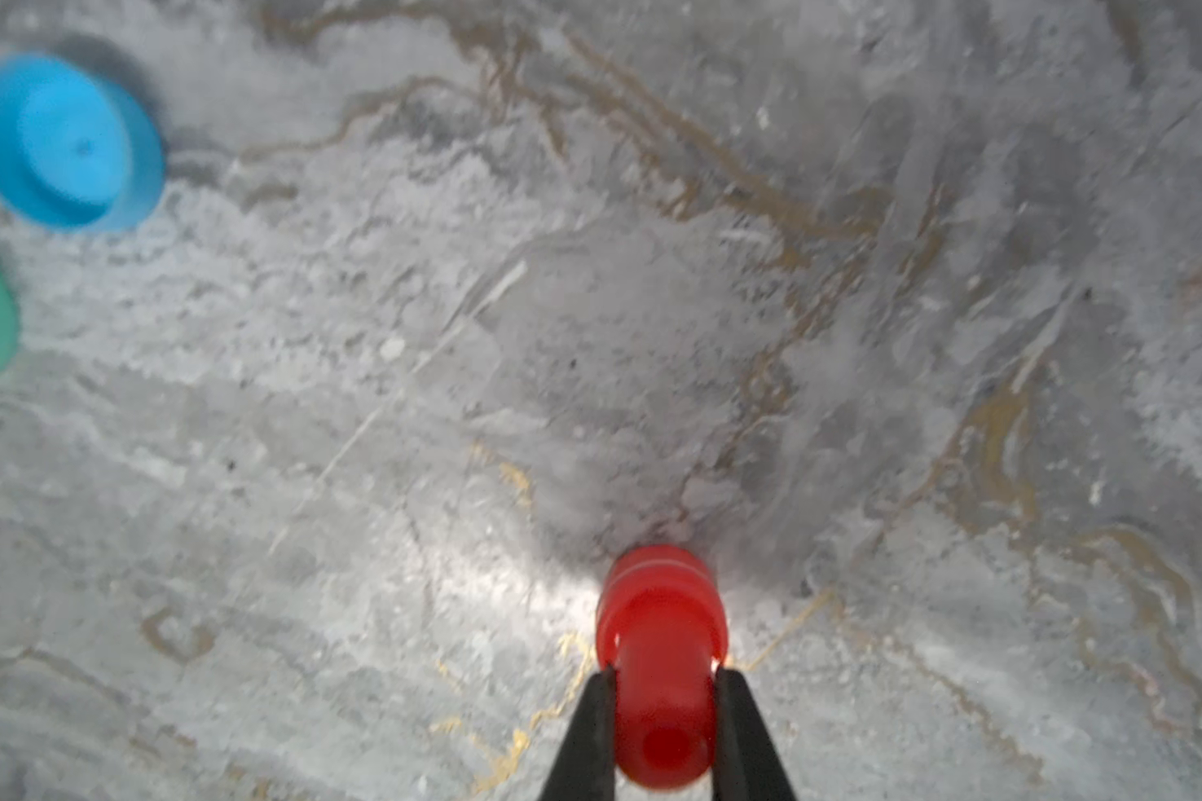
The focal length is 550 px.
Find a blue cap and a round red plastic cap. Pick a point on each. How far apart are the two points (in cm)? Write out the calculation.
Blue cap: pixel (61, 136), depth ≈ 9.0 cm
Round red plastic cap: pixel (658, 609), depth ≈ 9.6 cm
Gap across the image ≈ 12.3 cm
Depth gap = 9.6 - 9.0 = 0.6 cm
Distance = √(gap across the image² + depth gap²) = √(12.3² + 0.6²) = 12.3 cm
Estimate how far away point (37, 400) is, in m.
0.100
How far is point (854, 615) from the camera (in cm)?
11.8
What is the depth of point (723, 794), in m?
0.073
